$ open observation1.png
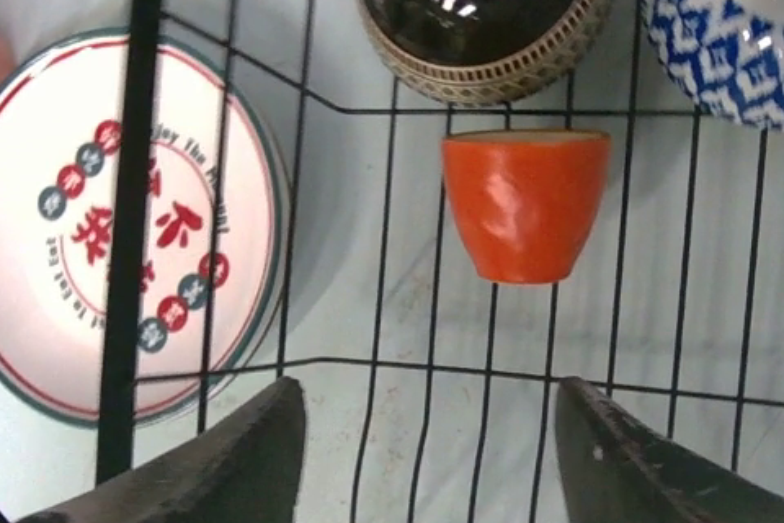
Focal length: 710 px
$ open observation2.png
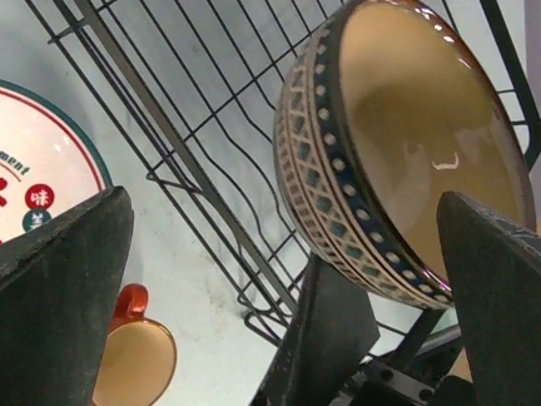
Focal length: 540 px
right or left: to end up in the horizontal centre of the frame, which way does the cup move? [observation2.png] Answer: Right.
